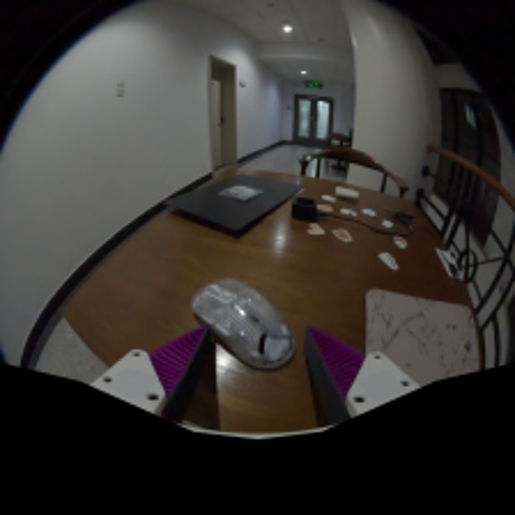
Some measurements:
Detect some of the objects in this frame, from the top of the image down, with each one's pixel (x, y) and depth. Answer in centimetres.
1. wooden chair: [355, 157]; 110.6 cm
2. white eraser: [341, 191]; 50.9 cm
3. black laptop: [237, 203]; 43.8 cm
4. black power adapter: [304, 208]; 39.0 cm
5. small paper sticker: [313, 228]; 37.8 cm
6. small paper sticker: [343, 235]; 36.2 cm
7. small paper sticker: [398, 242]; 34.9 cm
8. small paper sticker: [387, 258]; 30.8 cm
9. transparent computer mouse: [244, 320]; 19.0 cm

